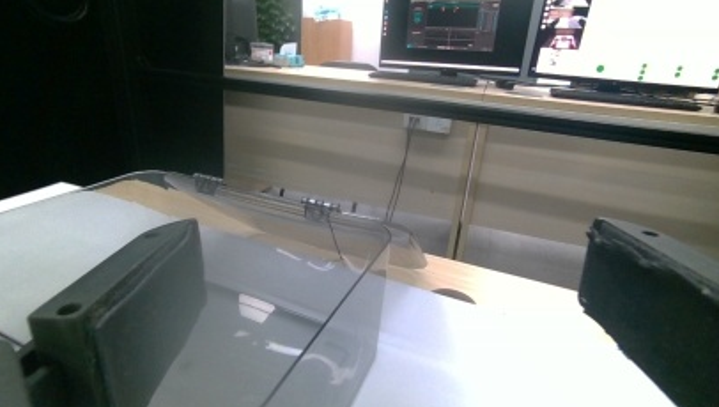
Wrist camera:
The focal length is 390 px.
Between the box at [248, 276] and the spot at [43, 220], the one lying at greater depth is the spot at [43, 220].
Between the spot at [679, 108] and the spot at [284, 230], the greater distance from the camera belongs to the spot at [679, 108].
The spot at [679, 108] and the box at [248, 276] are 144.9 centimeters apart.
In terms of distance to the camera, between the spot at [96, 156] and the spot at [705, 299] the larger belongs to the spot at [96, 156].
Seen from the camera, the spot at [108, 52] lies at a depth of 130.2 centimeters.
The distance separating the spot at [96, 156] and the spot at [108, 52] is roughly 36.9 centimeters.
